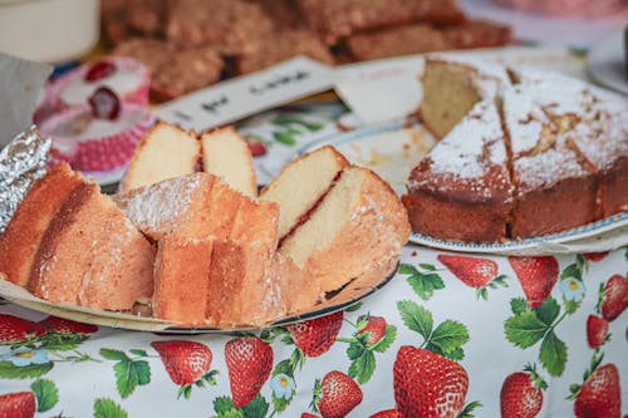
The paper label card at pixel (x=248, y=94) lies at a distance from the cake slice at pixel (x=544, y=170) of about twenty-six centimetres.
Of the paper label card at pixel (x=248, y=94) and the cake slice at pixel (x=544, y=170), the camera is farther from the paper label card.
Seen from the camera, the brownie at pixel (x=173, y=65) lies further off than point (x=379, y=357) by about twenty-nine centimetres.
